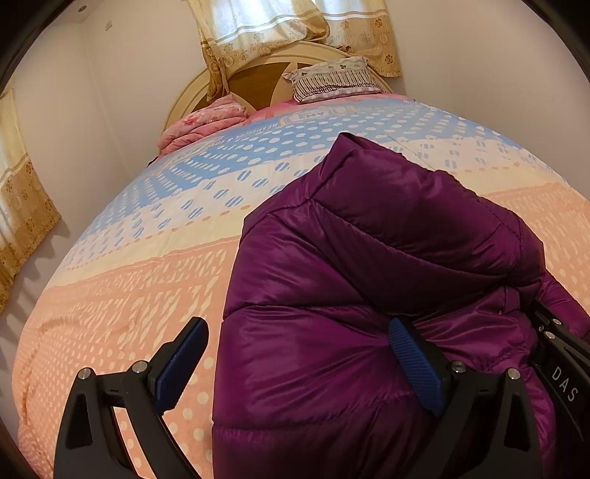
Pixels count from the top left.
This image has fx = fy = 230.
Next, the distance between the purple puffer jacket located at (368, 258) and pixel (446, 245). Give it in centimetres. Return JSON.
Answer:
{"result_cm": 3.8}
Checking: how far is the dotted bedspread located at (147, 279) from my camera right now? Give it in centimetres. Return JSON.
Answer:
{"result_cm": 25.1}
Compute the norm of the vector from pixel (300, 395) to pixel (478, 263). Give it in centimetres. Return JSON.
Answer:
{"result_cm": 9.7}
Point to a pink folded quilt, then give the depth in centimetres. Return JSON.
Answer:
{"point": [201, 123], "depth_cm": 107.5}
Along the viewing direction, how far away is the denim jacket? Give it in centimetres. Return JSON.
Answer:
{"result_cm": null}
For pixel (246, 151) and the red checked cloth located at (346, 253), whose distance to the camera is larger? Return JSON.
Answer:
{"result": null}
Report the depth value at pixel (270, 116). Give it in centimetres. Return JSON.
Answer:
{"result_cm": 100.3}
